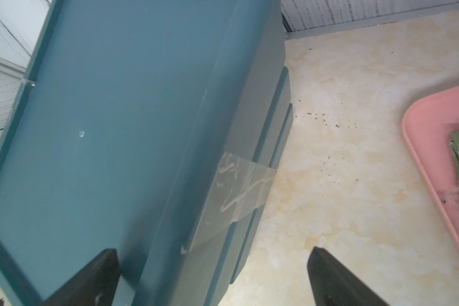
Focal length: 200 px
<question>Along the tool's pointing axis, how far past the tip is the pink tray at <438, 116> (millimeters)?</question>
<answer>Estimated 155 mm.</answer>
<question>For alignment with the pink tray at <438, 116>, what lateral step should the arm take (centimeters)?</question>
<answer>25.5 cm right.</answer>
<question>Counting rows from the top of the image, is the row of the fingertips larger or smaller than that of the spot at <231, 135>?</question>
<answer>The row number is larger for the fingertips.</answer>
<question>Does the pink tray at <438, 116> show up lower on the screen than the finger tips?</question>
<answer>No.</answer>
